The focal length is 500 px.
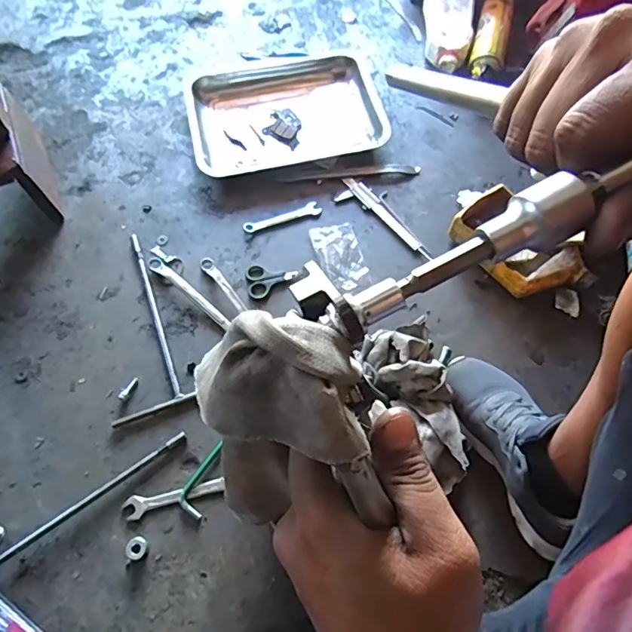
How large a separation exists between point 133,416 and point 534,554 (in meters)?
0.56

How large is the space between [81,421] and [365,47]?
0.91 meters

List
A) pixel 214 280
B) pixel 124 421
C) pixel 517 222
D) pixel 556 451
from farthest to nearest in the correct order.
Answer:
pixel 214 280 → pixel 124 421 → pixel 556 451 → pixel 517 222

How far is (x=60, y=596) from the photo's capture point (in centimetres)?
61.7

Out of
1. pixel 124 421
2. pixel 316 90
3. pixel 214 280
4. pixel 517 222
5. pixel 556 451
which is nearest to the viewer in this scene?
pixel 517 222

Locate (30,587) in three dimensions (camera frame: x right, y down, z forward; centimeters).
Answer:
(-35.3, 33.5, 62.0)

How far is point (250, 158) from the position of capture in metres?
0.92

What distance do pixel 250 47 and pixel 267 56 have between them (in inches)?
2.03

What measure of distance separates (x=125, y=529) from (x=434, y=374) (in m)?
0.45

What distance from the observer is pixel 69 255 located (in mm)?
832

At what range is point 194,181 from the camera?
894mm

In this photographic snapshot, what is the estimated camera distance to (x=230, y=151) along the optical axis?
916 millimetres

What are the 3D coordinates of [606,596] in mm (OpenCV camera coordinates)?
(175, 169, 301)

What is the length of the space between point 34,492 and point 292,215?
1.844 ft

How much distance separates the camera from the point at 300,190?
0.89 meters

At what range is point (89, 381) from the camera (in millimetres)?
735

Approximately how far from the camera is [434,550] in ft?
0.63

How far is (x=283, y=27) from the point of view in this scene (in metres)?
1.08

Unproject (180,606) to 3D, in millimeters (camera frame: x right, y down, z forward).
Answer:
(-165, 354, 610)

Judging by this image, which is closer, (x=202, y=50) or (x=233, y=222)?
(x=233, y=222)

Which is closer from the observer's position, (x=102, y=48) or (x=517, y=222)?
(x=517, y=222)

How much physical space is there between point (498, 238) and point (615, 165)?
0.171 ft

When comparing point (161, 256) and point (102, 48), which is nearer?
point (161, 256)
